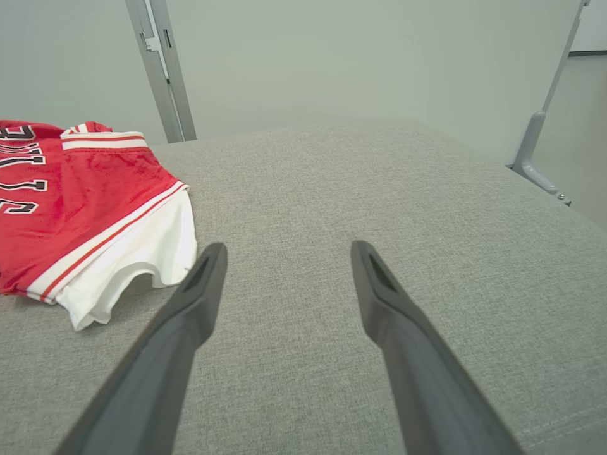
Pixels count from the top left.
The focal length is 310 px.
- How far do you reckon the spot at 202,146 is from the spot at 496,72?
A. 40 centimeters B. 82 centimeters
- B
- Checking: how far is the spot at 330,137 from my camera right now?
A. 458 centimeters B. 44 centimeters C. 210 centimeters D. 96 centimeters
- B
- Is the camera more than 44 centimeters away from the spot at 496,72?
A. No B. Yes
- B
- i need the depth for the spot at 323,19
A. 35 centimeters B. 65 centimeters
- B
- What's the camera's distance to the spot at 360,76?
A. 172 centimeters B. 113 centimeters C. 49 centimeters D. 74 centimeters
- D
